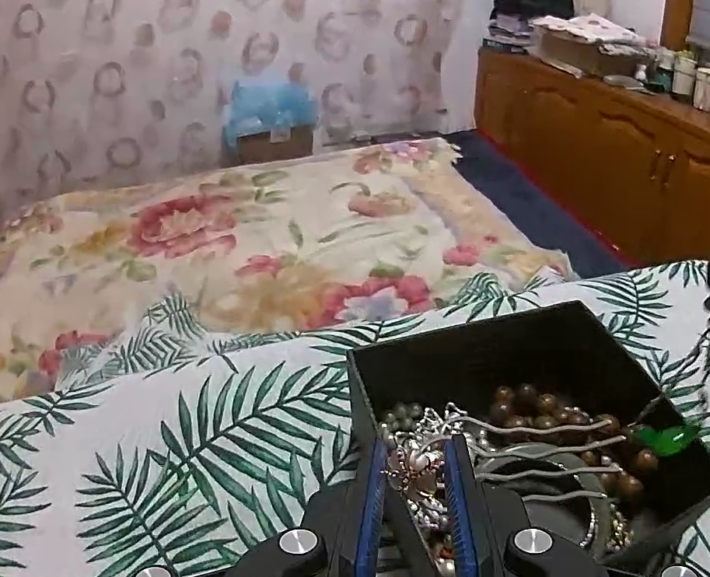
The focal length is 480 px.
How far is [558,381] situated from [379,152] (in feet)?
3.917

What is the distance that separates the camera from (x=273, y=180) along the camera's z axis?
122.8 cm

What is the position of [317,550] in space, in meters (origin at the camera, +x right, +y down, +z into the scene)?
(-0.007, 0.043, 0.071)

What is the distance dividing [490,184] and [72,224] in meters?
1.079

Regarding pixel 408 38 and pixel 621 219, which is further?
pixel 408 38

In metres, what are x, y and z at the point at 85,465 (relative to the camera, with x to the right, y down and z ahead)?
(-0.153, 0.093, 0.224)

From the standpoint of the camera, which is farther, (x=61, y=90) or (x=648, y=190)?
(x=61, y=90)

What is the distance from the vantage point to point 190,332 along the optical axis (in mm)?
641

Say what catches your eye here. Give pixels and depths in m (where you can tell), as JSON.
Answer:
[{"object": "green stone", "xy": [666, 442], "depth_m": 0.172}, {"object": "brown bead string", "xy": [541, 405]}, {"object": "black box", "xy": [541, 347], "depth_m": 0.236}, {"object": "silver flower brooch", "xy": [414, 465], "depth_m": 0.194}]

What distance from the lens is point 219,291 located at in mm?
817

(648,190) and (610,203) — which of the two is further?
(610,203)

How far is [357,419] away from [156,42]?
1.923 metres

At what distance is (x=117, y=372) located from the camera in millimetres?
563

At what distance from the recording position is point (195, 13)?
63.22 inches

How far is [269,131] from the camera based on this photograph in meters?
1.809

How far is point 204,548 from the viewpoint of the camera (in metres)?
0.188

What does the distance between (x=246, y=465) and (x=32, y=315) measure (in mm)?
793

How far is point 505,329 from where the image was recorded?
22.6 centimetres
